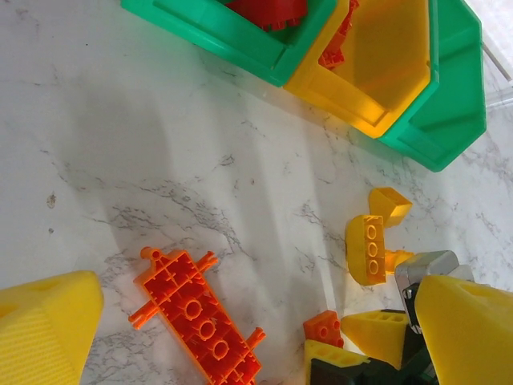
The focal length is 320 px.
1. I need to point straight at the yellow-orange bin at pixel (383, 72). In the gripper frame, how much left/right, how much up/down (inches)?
Right by 4.7 in, up by 0.9 in.
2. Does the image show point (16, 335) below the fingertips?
Yes.
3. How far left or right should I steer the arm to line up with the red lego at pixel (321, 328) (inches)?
Right by 2.0 in.
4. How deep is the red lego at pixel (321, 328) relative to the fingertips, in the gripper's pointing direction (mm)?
98 mm.
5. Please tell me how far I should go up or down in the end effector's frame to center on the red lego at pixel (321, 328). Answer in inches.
Down by 5.8 in.
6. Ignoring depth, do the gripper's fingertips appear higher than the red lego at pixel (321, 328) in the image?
Yes.
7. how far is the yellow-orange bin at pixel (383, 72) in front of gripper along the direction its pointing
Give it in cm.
25.9 cm.
